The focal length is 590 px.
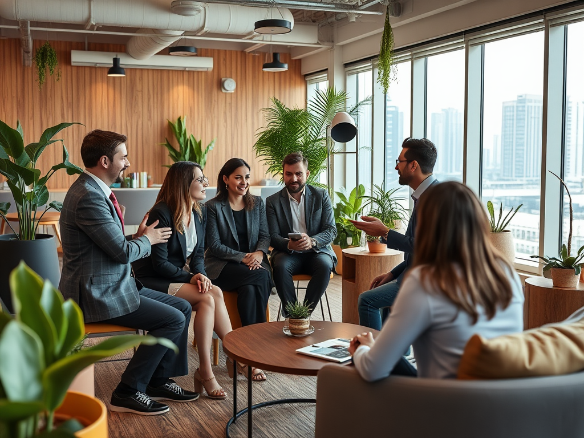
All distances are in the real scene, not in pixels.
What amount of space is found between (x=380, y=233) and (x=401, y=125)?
4.02m

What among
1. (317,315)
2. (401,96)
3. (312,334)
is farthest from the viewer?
(401,96)

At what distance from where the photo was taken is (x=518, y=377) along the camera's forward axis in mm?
1502

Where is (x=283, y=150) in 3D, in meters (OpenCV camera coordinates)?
(-0.10, -0.83, 7.16)

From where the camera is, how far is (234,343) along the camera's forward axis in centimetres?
261

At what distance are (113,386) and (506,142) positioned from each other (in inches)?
160

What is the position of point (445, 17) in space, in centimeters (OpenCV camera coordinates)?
(155, -203, 596)

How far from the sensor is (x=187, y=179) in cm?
355

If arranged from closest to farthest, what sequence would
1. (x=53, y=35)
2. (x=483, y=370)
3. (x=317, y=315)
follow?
(x=483, y=370)
(x=317, y=315)
(x=53, y=35)

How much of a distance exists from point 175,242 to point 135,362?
0.79m

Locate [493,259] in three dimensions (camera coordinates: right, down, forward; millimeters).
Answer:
(552, 112, 1621)

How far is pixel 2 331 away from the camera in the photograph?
3.66 feet

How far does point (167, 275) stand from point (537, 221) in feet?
11.0

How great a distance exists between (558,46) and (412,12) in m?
1.78

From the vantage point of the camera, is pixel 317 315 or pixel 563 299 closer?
pixel 563 299

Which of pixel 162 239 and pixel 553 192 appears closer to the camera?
pixel 162 239

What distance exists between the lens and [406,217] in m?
6.89

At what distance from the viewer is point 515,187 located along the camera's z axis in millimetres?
5441

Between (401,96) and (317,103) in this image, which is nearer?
(401,96)

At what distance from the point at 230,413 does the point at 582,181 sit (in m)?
3.42

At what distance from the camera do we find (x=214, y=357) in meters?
3.77

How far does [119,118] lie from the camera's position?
9.12 metres

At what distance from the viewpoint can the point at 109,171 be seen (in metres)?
3.02
